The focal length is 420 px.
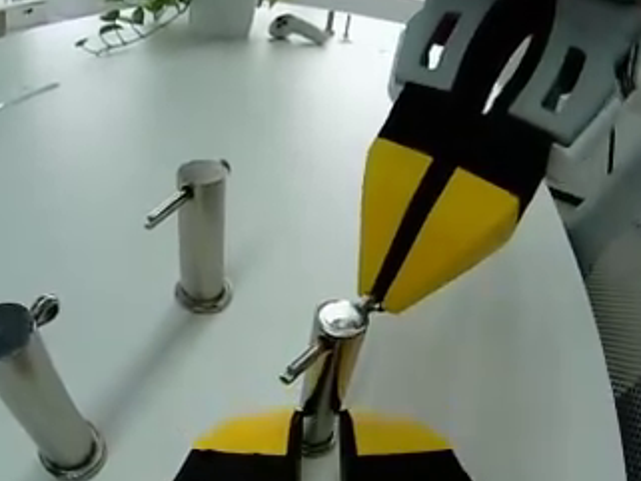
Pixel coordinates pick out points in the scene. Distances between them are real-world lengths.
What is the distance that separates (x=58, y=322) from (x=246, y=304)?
88 millimetres

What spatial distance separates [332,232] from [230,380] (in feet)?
0.386

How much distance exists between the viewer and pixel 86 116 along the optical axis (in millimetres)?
348

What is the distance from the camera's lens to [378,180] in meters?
0.125

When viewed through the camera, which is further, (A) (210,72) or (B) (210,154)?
(A) (210,72)

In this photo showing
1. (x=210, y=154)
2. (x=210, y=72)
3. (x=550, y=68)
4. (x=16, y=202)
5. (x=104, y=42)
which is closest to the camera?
(x=550, y=68)

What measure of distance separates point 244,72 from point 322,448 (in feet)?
1.672

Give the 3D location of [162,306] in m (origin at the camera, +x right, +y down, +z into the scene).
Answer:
(-0.071, 0.030, 0.180)

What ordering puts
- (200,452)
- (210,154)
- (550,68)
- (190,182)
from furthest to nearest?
(210,154) → (190,182) → (550,68) → (200,452)

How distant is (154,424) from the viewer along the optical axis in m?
0.133

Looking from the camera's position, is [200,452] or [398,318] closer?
[200,452]

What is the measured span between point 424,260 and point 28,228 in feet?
0.717

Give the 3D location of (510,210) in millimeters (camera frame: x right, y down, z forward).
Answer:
(50, -8, 104)

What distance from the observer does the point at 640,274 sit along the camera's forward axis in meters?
0.230

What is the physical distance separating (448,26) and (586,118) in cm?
5.7

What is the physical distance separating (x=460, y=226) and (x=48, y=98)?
1.534 feet

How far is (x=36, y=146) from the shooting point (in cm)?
28.9

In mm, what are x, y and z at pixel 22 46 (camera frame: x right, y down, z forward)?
(-601, -387, 633)

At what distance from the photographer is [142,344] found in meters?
0.160

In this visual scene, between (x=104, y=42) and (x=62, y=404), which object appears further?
(x=104, y=42)

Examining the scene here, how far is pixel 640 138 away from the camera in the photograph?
254 millimetres

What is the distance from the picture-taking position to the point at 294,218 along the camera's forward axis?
0.255m

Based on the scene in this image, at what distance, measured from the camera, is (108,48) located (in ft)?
1.980
